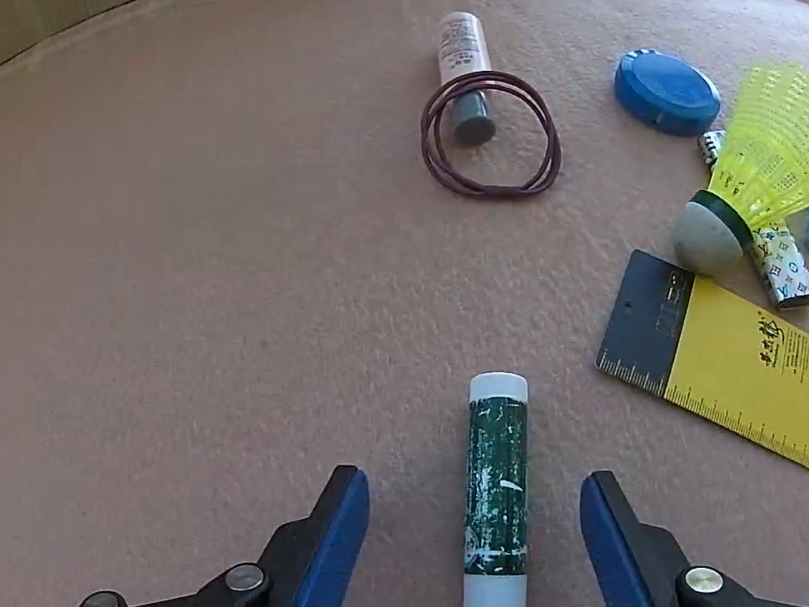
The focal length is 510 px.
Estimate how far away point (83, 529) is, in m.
0.118
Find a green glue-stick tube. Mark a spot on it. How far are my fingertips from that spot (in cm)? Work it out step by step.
Where the fingertips would meet: pixel (474, 477), depth ≈ 13.1 cm
Green glue-stick tube: pixel (497, 400), depth ≈ 13.2 cm
Ahead = object depth − fingertip depth = 13.2 − 13.1 = 0.1 cm
Right of the fingertips ≈ 0.6 cm
Down from the fingertips ≈ -2.0 cm
Distance = √(ahead² + right² + down²) = √(0.1² + 0.6² + (-2.0)²) = 2.1 cm
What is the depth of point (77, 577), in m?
0.112
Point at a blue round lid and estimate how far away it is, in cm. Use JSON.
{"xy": [659, 88], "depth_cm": 19.1}
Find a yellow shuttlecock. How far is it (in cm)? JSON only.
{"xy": [793, 145], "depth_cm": 13.6}
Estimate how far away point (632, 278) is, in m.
0.166
